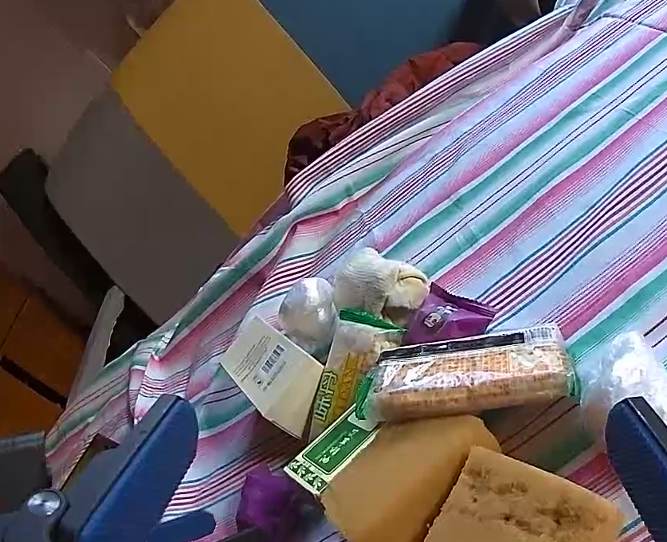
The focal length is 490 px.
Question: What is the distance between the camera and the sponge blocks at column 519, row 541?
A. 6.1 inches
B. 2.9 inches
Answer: A. 6.1 inches

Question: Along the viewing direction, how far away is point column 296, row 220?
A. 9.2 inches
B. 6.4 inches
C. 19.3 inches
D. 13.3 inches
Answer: C. 19.3 inches

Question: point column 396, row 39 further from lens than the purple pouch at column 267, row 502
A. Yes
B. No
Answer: A. Yes

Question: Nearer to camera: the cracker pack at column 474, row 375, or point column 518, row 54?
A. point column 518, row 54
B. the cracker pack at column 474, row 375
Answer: B. the cracker pack at column 474, row 375

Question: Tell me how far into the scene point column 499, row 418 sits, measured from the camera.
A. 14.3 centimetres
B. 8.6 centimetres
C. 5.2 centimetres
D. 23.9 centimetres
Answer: D. 23.9 centimetres

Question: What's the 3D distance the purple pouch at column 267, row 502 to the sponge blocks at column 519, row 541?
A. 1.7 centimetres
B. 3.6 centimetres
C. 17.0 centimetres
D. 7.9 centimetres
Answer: C. 17.0 centimetres

